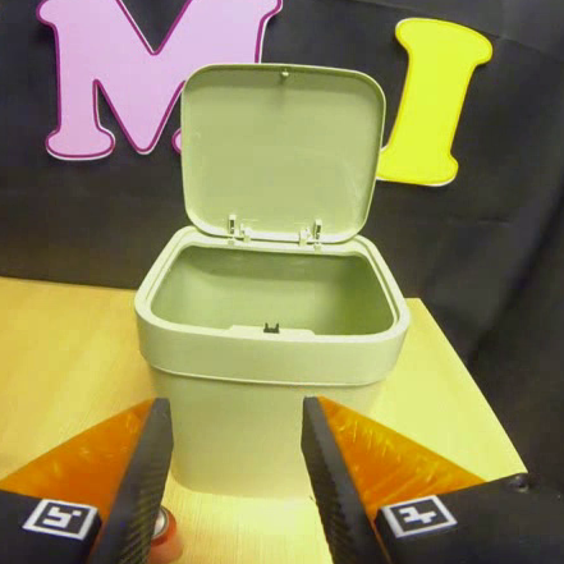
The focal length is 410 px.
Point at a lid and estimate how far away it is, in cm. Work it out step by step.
Position in the image: (280, 119)
Edge pixels: (182, 147), (377, 156)
Size in the image = √((377 - 182)² + (156 - 147)²) = 195 px
Real size ≈ 19.1 cm
Distance from the camera = focal length × real size / size in the image = 410 × 19.1 / 195 = 40.2 cm
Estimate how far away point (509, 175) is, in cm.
59.0
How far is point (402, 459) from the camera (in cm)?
9.3
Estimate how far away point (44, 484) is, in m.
0.081
